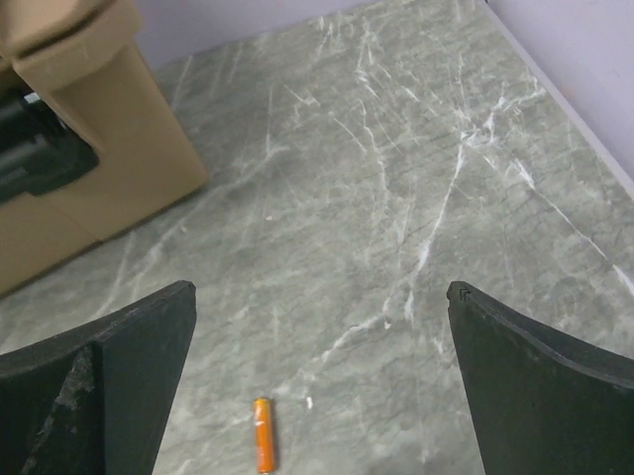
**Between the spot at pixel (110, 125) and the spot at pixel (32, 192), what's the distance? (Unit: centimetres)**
Going straight from the spot at pixel (110, 125) to the spot at pixel (32, 192) covers 6.5 centimetres.

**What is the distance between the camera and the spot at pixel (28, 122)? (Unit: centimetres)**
In camera coordinates, the spot at pixel (28, 122) has a depth of 25.0 centimetres.

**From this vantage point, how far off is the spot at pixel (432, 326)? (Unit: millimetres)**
Relative to the camera, the spot at pixel (432, 326) sits at a depth of 286 millimetres.

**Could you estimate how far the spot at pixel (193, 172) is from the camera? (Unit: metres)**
Relative to the camera, the spot at pixel (193, 172) sits at a depth of 0.369 metres.

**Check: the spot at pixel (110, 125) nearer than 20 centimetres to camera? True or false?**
false

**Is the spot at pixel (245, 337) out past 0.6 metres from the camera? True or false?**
false

